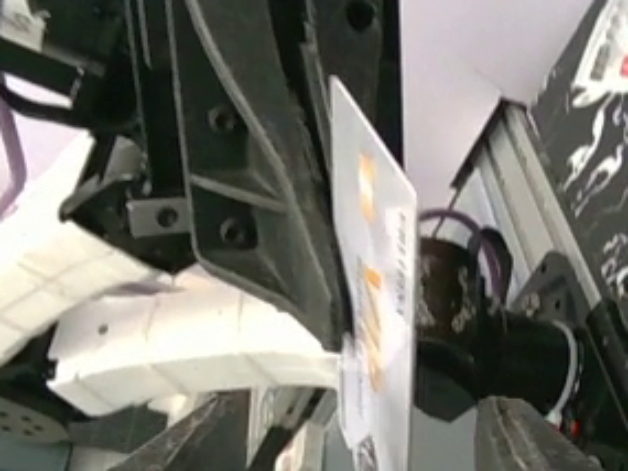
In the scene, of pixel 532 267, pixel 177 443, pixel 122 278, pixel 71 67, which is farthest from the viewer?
pixel 532 267

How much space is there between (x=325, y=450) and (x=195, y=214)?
72.0cm

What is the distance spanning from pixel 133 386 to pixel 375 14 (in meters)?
0.349

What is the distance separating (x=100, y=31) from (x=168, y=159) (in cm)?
7.2

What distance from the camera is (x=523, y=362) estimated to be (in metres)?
0.468

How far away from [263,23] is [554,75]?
0.515 m

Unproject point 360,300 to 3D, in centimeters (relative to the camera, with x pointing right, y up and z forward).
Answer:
(0.9, -1.3, 16.6)

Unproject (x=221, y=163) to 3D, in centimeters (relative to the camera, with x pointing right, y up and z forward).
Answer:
(-2.3, 1.8, 22.9)

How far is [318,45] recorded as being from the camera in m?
0.204

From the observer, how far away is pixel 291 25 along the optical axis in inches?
8.36

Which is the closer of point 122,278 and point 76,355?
point 122,278

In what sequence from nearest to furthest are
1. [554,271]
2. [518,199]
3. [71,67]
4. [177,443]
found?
[177,443] → [71,67] → [554,271] → [518,199]

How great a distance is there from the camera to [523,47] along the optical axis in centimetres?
70.5

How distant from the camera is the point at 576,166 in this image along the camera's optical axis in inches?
23.24

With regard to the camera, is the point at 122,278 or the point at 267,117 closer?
the point at 267,117

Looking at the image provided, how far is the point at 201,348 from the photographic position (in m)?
0.479

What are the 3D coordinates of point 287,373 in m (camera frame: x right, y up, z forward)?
(-0.014, -0.076, 0.479)

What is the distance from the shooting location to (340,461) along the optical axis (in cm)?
85.5

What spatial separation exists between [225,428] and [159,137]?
13.6 cm

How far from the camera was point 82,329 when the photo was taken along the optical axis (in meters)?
0.517

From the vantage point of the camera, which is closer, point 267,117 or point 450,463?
point 267,117

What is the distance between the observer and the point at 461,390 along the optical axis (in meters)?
0.447

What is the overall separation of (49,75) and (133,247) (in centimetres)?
9.6
